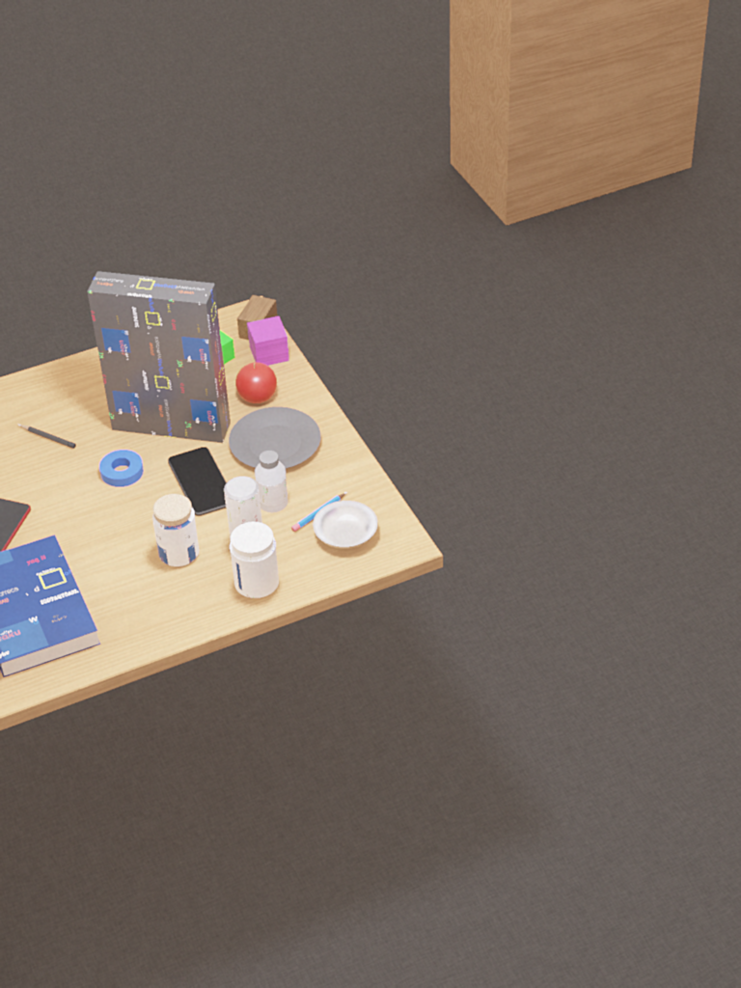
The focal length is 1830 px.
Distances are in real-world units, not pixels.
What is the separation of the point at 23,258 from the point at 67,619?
2.115 meters

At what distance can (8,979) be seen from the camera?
10.518 feet

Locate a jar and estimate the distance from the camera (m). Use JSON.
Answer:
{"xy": [175, 530], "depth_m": 2.838}

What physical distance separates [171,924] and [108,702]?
0.538 meters

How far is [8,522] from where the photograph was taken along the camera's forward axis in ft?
9.755

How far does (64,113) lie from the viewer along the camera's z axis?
203.71 inches

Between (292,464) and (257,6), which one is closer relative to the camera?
(292,464)

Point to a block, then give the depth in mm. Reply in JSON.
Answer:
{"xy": [255, 314], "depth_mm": 3276}

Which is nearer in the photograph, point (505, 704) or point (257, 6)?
point (505, 704)

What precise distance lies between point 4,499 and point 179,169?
2142mm

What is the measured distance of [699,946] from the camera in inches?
126.32

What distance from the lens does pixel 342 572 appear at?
2882mm

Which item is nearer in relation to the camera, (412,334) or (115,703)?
(115,703)

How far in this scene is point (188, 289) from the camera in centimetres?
291.7

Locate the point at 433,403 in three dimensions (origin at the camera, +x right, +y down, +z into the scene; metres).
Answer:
(0.147, -0.210, 4.248)

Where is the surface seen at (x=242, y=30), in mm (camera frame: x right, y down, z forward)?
(-382, -1386, 5466)

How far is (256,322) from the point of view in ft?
10.628

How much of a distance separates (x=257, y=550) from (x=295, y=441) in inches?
14.53

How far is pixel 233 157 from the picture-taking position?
16.372 ft
